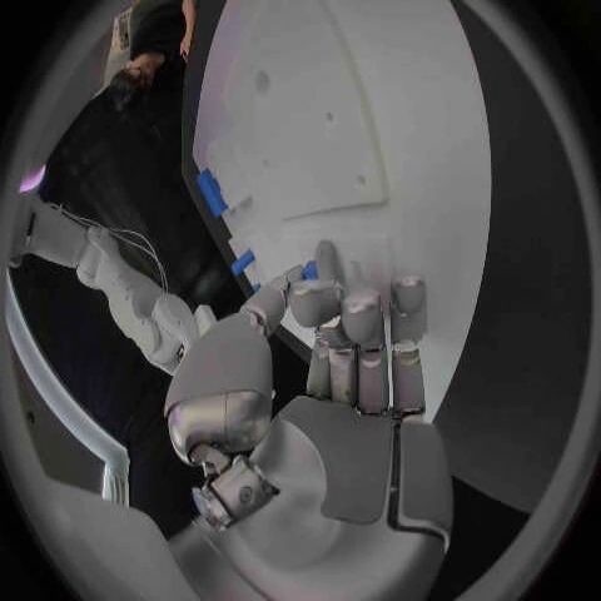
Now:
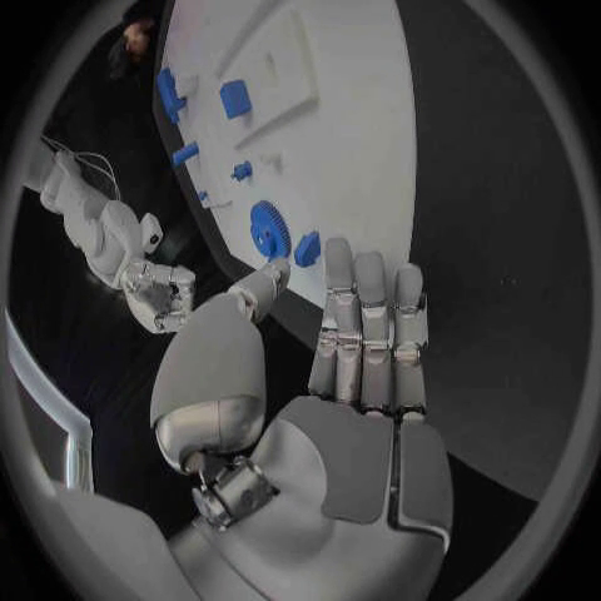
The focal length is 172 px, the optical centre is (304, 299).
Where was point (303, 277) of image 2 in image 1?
hidden
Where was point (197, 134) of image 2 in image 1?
[252, 244]
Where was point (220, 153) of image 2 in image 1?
[282, 272]
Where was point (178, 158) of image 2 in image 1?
[236, 269]
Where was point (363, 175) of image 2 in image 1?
[422, 354]
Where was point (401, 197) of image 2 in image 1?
[445, 370]
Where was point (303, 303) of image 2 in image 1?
hidden
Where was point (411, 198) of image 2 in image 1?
[451, 372]
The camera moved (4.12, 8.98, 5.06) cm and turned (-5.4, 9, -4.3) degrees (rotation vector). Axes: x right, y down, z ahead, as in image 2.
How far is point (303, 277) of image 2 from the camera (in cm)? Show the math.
Match in image 1: hidden, so can't triangulate
Depth: about 19.6 cm
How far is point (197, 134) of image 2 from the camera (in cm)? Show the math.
Match in image 1: (252, 244)
Lens distortion: too large to triangulate
Depth: about 16.8 cm
